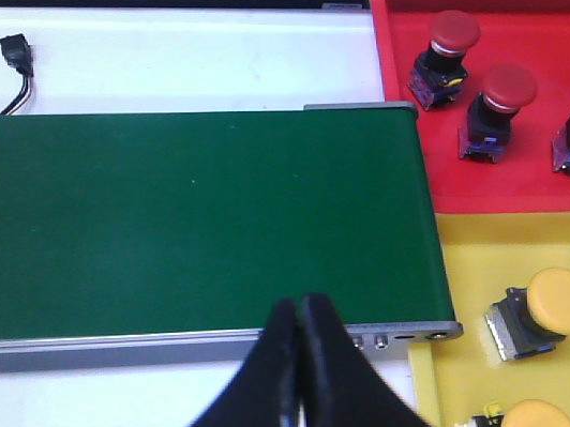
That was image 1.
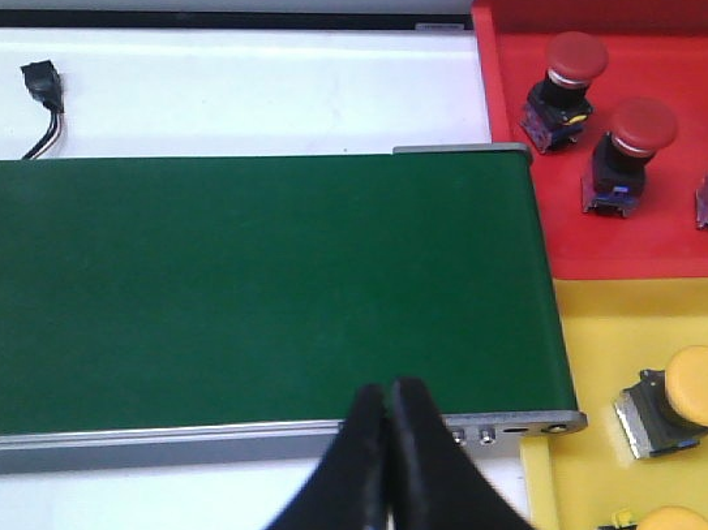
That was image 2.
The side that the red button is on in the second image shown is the right.
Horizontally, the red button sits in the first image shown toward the right.
